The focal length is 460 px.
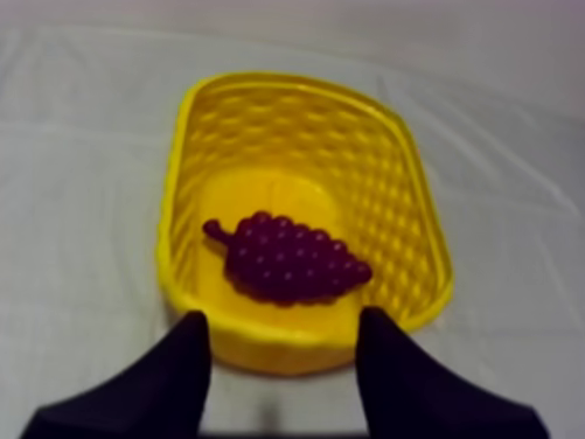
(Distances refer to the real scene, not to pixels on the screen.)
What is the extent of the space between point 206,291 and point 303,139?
0.158 meters

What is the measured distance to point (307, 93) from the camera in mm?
362

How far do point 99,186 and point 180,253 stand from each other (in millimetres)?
133

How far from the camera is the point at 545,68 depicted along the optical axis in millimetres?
591

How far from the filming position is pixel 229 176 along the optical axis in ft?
1.327

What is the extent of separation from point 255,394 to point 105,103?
0.318 m

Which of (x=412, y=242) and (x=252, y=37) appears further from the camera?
(x=252, y=37)

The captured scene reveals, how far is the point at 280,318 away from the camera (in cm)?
34.1

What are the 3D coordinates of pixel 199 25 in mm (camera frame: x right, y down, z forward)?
(-118, -244, 526)

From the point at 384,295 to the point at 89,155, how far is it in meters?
0.287

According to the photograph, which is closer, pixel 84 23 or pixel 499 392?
pixel 499 392

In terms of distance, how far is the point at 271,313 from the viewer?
1.121ft

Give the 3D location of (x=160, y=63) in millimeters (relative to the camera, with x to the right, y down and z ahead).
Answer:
(-151, -178, 483)

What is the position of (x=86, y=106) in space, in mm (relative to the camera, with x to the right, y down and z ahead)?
(-210, -115, 420)

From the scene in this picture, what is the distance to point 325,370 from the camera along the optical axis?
32.5cm

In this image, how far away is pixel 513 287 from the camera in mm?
413

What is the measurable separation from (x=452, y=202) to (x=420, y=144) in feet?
0.276

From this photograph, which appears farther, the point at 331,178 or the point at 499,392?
the point at 331,178

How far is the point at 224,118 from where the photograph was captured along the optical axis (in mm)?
360

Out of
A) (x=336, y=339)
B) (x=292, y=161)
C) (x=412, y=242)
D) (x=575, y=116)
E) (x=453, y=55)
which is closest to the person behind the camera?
(x=336, y=339)

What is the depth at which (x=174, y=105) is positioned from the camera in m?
0.447

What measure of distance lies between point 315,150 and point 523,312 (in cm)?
25.7

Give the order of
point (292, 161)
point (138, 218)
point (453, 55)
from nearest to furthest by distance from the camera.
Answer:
point (138, 218) < point (292, 161) < point (453, 55)
